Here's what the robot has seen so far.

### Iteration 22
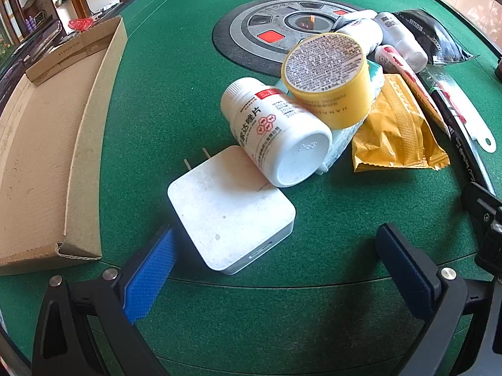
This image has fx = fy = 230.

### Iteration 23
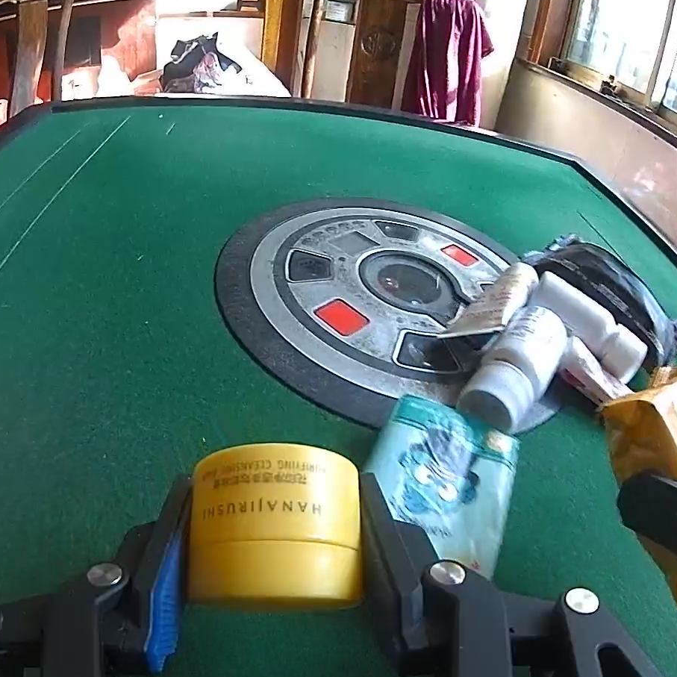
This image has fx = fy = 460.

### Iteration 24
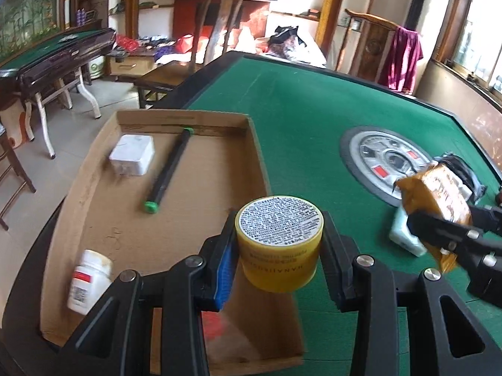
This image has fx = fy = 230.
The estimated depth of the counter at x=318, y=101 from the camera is 49.6 centimetres.
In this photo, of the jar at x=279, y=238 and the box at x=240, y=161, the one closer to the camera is the jar.
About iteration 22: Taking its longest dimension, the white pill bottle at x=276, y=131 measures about 6.1 centimetres.
